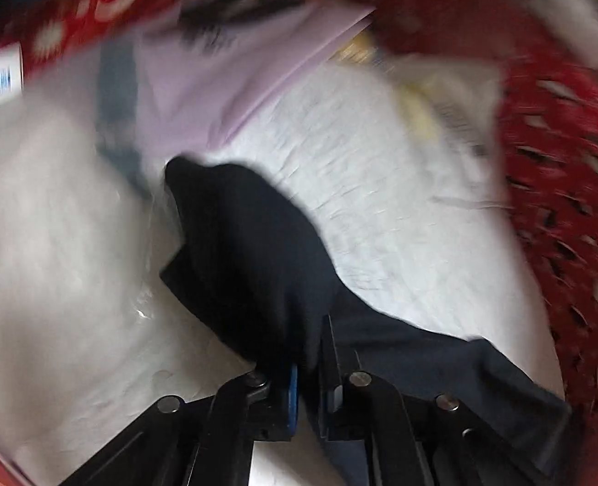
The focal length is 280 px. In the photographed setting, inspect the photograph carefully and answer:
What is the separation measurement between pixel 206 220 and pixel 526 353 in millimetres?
270

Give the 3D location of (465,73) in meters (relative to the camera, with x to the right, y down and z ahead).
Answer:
(0.219, -0.231, 0.279)

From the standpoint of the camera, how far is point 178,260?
0.431 feet

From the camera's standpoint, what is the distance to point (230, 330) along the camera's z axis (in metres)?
0.122

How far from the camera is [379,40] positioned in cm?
31.2

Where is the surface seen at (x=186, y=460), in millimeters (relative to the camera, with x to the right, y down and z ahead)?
(-30, 55, 52)

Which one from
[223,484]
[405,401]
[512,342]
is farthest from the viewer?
[512,342]

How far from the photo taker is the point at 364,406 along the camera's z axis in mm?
69

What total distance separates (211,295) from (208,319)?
0.037 feet

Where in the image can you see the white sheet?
(390, 208)

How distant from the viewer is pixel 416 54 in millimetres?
296

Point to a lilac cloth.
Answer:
(211, 84)

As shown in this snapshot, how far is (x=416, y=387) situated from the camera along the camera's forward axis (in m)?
0.139

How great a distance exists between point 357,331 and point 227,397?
92mm

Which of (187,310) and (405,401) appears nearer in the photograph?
(405,401)

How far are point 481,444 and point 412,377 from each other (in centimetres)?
10.3

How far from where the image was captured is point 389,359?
140 mm

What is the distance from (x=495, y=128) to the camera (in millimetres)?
294

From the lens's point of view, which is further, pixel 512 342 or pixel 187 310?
pixel 512 342
